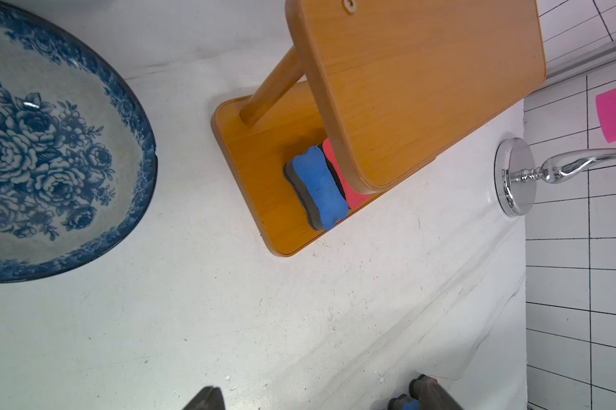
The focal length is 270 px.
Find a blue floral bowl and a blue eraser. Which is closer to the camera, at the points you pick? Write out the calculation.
Blue floral bowl: pixel (33, 161), depth ≈ 16.2 cm
Blue eraser: pixel (306, 171), depth ≈ 24.5 cm
Comparison: 16.2 < 24.5
Closer to the camera: blue floral bowl
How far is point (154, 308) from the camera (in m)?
0.20
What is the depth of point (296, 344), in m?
0.27
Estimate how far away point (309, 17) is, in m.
0.11
